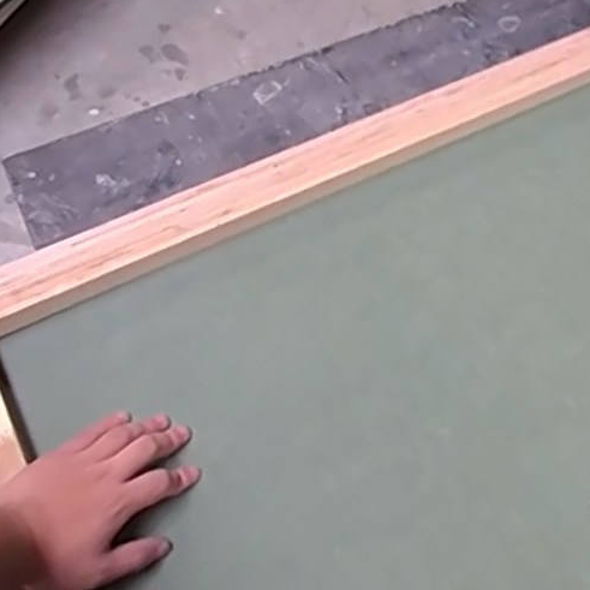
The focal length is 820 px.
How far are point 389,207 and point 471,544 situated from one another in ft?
1.008

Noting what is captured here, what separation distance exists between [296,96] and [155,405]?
1.188ft

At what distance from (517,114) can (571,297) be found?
0.697ft

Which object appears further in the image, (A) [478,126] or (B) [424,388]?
(A) [478,126]

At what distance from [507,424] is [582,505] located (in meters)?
0.081

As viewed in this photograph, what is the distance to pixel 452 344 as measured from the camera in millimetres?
728

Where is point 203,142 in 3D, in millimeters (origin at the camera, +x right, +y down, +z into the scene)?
(-95, -160, 835)

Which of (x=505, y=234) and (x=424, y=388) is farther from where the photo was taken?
(x=505, y=234)

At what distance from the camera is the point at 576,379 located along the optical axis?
709mm

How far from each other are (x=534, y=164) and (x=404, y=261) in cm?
18.0

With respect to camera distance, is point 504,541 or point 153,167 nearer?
point 504,541

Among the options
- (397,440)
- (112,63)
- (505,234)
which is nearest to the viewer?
(397,440)

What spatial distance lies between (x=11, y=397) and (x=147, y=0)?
142.3cm

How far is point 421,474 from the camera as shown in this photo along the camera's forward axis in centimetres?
67.7

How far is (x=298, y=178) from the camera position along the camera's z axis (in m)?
0.779

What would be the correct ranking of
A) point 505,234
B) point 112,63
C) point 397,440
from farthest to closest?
1. point 112,63
2. point 505,234
3. point 397,440

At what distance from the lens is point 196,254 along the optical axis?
0.749 metres

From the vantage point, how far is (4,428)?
66.3 cm

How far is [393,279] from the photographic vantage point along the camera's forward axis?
0.757 metres

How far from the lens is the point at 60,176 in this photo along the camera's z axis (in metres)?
0.814

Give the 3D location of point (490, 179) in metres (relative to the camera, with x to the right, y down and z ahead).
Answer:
(0.196, -0.117, 0.806)

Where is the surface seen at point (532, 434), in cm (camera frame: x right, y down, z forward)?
(19.6, 11.1, 68.9)

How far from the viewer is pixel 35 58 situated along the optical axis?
70.21 inches
